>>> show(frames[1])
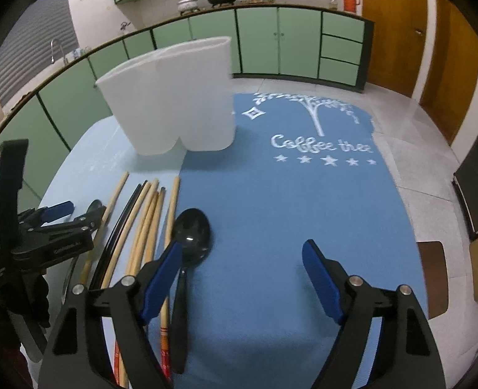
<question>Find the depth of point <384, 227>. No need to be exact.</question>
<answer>approx. 14 cm</answer>
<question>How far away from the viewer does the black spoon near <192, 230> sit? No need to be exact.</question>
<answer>approx. 15 cm</answer>
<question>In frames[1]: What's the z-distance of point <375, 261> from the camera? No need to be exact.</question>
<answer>approx. 13 cm</answer>
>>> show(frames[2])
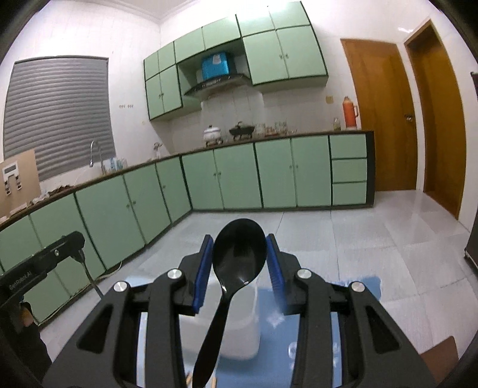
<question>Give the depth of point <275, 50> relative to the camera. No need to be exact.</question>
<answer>approx. 142 cm</answer>
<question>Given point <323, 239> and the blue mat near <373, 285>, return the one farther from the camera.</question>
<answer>point <323, 239></answer>
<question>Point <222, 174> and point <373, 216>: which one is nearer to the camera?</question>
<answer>point <373, 216></answer>
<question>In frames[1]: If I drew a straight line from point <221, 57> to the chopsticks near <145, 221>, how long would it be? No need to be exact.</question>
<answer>approx. 17 cm</answer>
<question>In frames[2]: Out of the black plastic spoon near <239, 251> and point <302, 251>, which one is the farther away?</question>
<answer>point <302, 251></answer>
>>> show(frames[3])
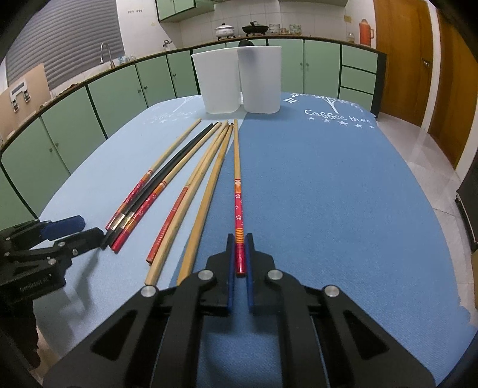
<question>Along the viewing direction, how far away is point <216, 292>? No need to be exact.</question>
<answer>approx. 7 cm</answer>
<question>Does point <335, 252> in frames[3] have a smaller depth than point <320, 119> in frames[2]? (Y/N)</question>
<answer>Y</answer>
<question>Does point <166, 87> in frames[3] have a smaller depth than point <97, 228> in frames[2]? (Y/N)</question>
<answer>N</answer>
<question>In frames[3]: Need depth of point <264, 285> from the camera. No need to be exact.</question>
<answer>approx. 8 cm</answer>
